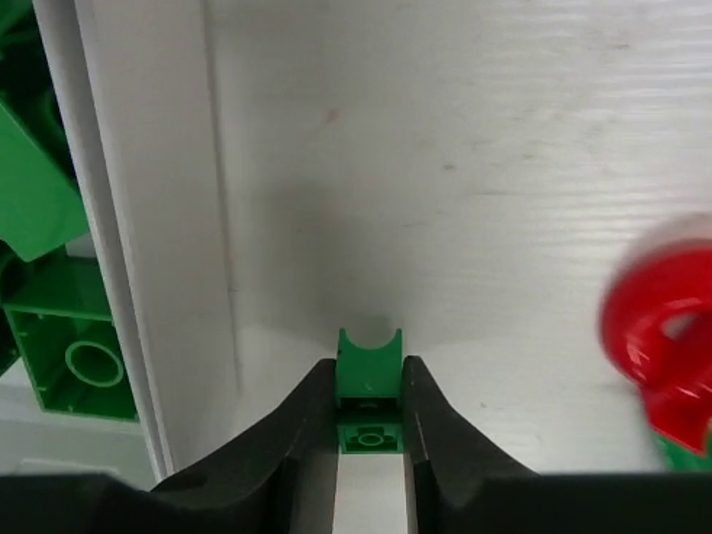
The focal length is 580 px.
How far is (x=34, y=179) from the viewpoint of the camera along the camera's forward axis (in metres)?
0.097

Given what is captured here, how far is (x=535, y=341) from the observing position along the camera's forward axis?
0.491ft

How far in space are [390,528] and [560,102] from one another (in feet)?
0.493

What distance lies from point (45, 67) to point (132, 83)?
2.0 centimetres

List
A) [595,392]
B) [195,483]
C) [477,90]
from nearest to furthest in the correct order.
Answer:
1. [195,483]
2. [477,90]
3. [595,392]

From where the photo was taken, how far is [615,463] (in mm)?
169

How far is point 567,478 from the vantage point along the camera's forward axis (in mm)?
33

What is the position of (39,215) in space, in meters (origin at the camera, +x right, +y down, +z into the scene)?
(-0.053, -0.009, 0.100)

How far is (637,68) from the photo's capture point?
0.373 ft

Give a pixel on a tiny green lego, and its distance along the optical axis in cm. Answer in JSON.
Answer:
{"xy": [369, 357], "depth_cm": 13.8}

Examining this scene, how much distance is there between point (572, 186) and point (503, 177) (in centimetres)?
1.6

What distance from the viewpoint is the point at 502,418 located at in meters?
0.164

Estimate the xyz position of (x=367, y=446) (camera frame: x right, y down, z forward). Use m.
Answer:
(0.003, 0.044, 0.138)

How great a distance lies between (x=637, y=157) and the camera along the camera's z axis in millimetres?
122

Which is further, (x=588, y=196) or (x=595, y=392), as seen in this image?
(x=595, y=392)

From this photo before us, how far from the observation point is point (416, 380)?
11.9 cm

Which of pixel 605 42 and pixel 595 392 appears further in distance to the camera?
pixel 595 392

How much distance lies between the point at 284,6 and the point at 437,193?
5.0 cm
